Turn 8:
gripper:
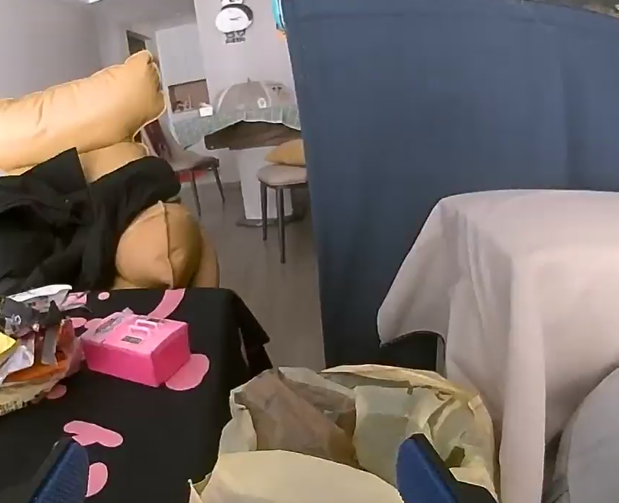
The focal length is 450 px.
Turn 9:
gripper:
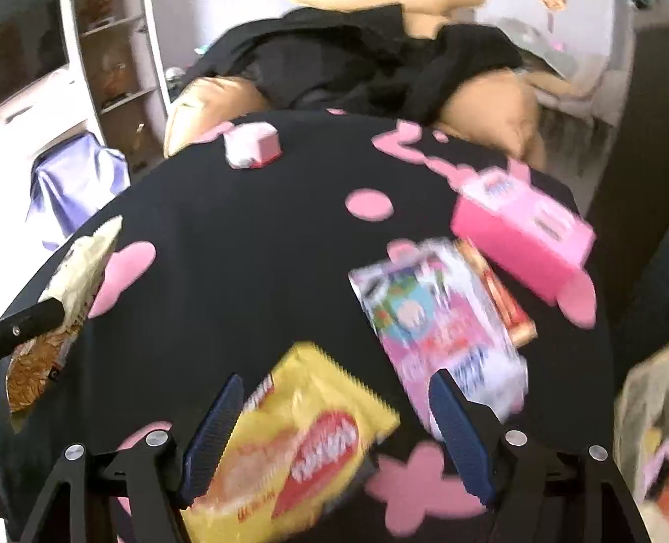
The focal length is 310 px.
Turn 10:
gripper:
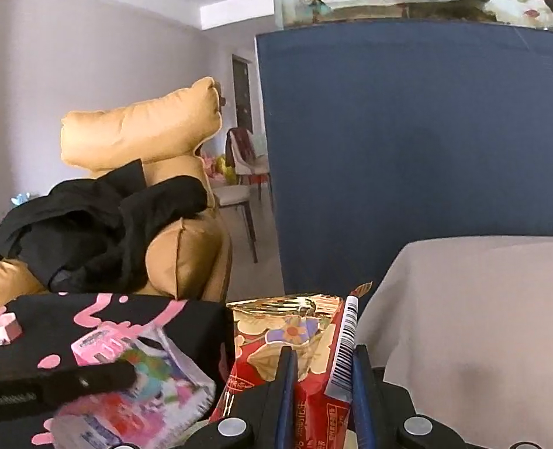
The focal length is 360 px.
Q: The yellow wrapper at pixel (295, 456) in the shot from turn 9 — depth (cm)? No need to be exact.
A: 12 centimeters.
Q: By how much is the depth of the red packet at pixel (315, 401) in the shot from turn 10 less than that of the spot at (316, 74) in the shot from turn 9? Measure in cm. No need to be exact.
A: 39 centimeters.
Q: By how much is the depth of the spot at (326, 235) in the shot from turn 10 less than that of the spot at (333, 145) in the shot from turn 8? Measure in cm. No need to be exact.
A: 10 centimeters.
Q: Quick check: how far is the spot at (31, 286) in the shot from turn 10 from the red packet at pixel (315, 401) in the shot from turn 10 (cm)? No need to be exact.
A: 99 centimeters.
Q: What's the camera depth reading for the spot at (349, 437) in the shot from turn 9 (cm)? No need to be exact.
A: 13 centimeters.
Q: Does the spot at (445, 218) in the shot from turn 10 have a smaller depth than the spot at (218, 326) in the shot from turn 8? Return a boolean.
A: True
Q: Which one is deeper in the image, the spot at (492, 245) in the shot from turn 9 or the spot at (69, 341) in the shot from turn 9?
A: The spot at (492, 245) in the shot from turn 9.
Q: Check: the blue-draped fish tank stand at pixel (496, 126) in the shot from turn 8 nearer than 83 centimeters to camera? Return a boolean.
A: True
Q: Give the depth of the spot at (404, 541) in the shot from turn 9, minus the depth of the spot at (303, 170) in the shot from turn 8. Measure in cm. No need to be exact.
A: -220 centimeters.
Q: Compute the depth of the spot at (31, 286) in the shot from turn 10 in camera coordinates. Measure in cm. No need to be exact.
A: 81 centimeters.
